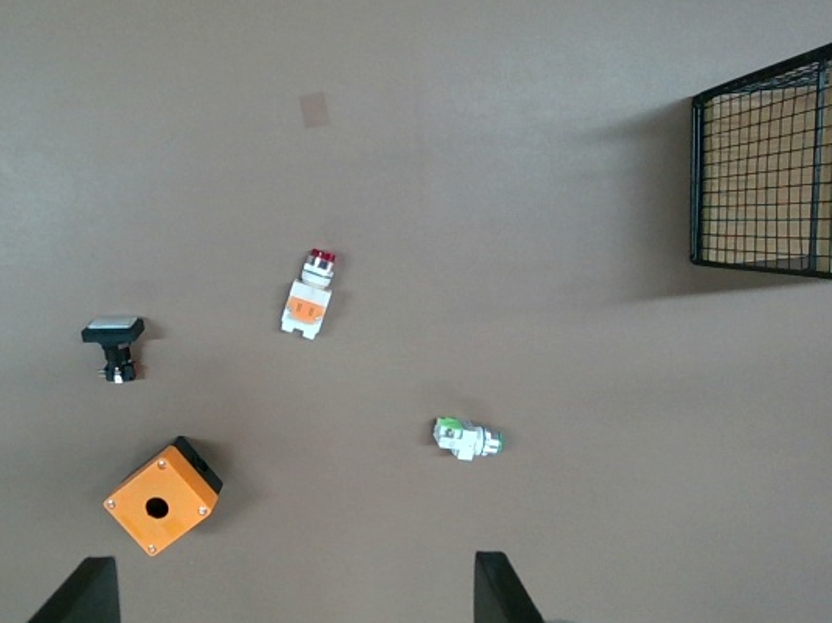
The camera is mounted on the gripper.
The left/right displacement of the orange box located at [172, 492] relative to the tool tip is 145mm to the left.
In the gripper's forward direction, the gap from the tips to the orange box located at [172, 492] measures 388mm.
